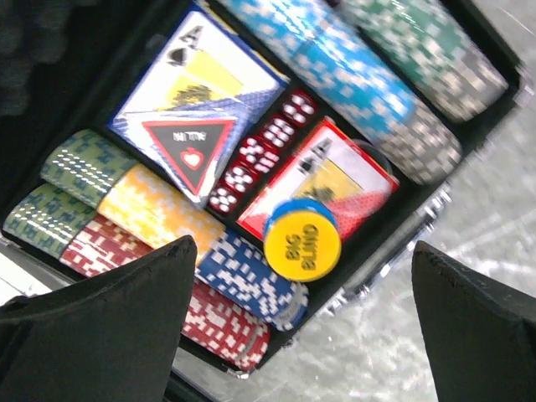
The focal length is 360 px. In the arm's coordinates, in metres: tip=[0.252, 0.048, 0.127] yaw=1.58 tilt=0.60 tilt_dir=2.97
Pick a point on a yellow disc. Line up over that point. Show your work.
Yellow disc: pixel (303, 243)
Where the gripper would land: (292, 187)
Error right in the picture ≈ 0.007 m
Error up in the picture ≈ -0.036 m
Picture right, in the arm's axes = (cos(yaw), sin(yaw)) = (cos(1.58), sin(1.58)) = (-0.009, 1.000)
Picture up, in the arm's axes = (-sin(yaw), cos(yaw)) = (-1.000, -0.009)
Move = error right * picture right + error up * picture up = 0.007 * (-0.009, 1.000) + (-0.036) * (-1.000, -0.009) = (0.036, 0.007) m
New position = tip + move = (0.252, 0.048) + (0.036, 0.007) = (0.288, 0.055) m
Distance to move = sqrt(0.036^2 + 0.007^2) = 0.037 m
Lined up before moving (within 0.02 m)? 0.037 >= 0.02, so no
